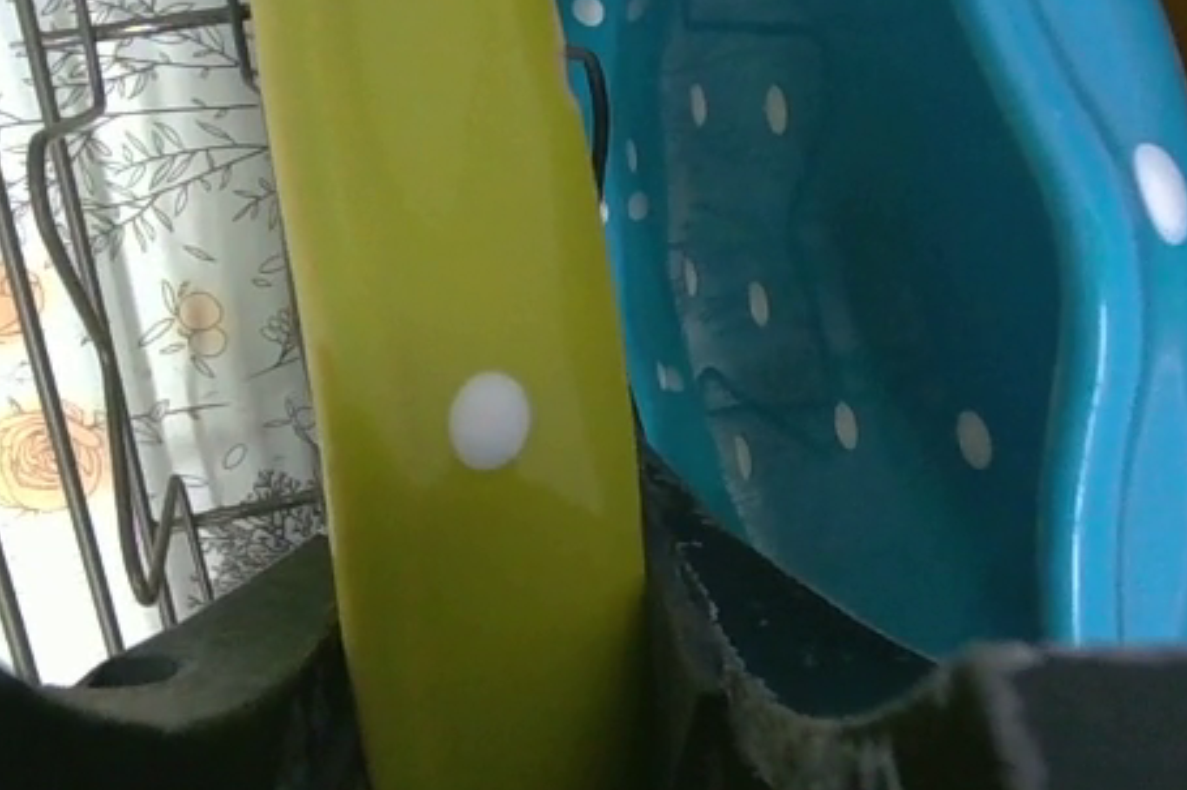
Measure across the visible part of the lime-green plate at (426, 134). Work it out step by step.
Actual size ≈ 2.4 cm
Opposite edges: (300, 310), (607, 265)
Apparent size = √((607 - 300)² + (310 - 265)²) = 310 px
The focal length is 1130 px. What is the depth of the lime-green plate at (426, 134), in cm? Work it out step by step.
Depth = focal length × actual size / apparent size = 1130 × 2.4 / 310 = 8.7 cm
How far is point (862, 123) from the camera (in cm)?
13.8
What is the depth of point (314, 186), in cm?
7.9
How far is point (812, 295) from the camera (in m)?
0.164
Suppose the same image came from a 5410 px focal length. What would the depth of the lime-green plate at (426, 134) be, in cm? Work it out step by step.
Depth = focal length × actual size / apparent size = 5410 × 2.4 / 310 = 41.9 cm
